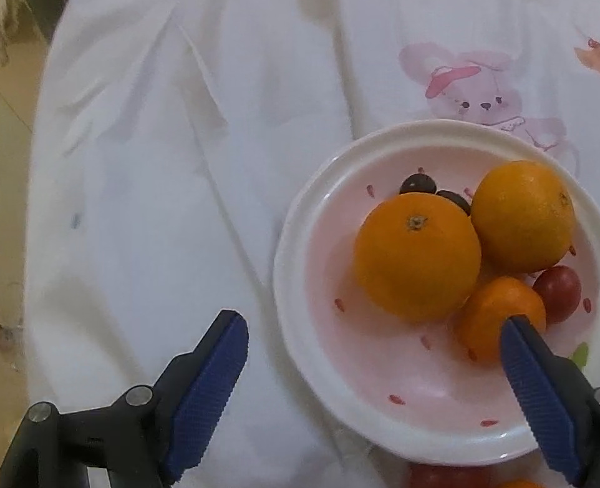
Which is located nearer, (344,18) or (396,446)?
(396,446)

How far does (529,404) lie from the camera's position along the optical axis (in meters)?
0.080

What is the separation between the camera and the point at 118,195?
21.5 cm

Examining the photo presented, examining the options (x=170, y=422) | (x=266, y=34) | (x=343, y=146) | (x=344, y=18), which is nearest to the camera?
(x=170, y=422)

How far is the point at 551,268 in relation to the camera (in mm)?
175

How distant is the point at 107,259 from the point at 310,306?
0.373 feet

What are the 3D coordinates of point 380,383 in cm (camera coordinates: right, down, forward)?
(3.7, 6.9, 17.9)

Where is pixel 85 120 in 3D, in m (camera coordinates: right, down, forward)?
(-0.170, -0.089, 0.254)

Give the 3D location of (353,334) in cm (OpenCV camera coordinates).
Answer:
(2.7, 4.7, 19.5)

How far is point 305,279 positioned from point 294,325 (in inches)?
1.05

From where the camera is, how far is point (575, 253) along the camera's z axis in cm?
19.0

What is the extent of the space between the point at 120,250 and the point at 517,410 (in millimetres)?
225

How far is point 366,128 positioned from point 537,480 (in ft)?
0.774

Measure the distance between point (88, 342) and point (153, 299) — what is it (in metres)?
0.049

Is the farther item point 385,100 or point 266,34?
point 266,34

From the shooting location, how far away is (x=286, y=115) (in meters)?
0.250

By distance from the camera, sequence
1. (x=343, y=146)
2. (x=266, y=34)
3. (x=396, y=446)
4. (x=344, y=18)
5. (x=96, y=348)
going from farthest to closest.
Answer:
(x=266, y=34)
(x=344, y=18)
(x=343, y=146)
(x=96, y=348)
(x=396, y=446)

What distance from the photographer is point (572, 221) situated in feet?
0.548

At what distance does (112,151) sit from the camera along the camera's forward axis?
228 mm

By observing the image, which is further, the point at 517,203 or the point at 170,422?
the point at 517,203

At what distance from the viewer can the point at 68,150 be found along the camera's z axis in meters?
0.251

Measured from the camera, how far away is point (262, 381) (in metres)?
0.181

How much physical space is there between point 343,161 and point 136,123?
0.151m
